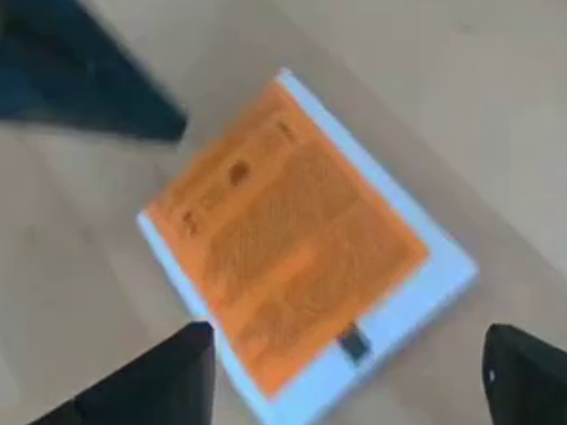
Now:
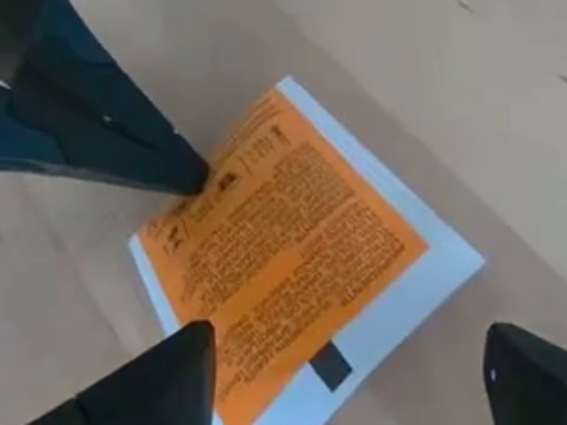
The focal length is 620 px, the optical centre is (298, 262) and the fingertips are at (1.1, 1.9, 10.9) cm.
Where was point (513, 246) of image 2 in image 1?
[514, 247]
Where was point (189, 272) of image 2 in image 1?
[208, 260]
